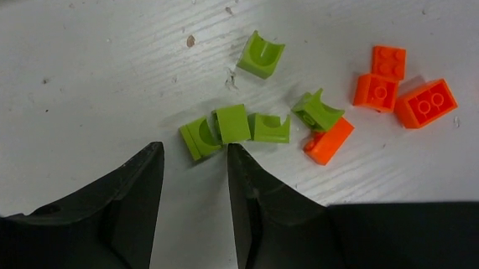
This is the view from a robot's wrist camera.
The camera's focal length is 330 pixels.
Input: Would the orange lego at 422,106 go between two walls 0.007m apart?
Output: No
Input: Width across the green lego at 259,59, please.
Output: 0.016m
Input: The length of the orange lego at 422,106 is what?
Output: 0.026m
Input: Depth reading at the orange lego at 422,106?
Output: 0.159m
